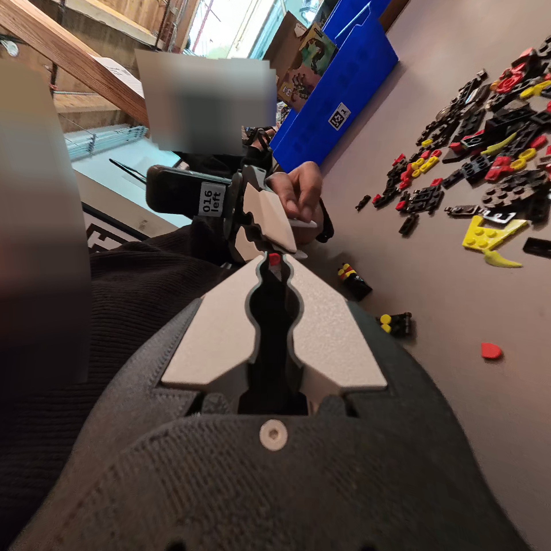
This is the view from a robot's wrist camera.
1. Which is closer to the camera if you compare the point at column 545, row 448 and the point at column 51, row 4?
[A] the point at column 51, row 4
[B] the point at column 545, row 448
[B] the point at column 545, row 448
2. The point at column 187, row 315 and the point at column 176, row 309: which is further from the camera?
[A] the point at column 176, row 309
[B] the point at column 187, row 315
[A] the point at column 176, row 309
3. How far is the point at column 285, row 249 from where the picture was taken?
[A] 108 millimetres
[B] 155 millimetres
[B] 155 millimetres
4. Is the point at column 374, row 357 more distant from the camera than 100 millimetres?
[A] Yes
[B] No
[B] No
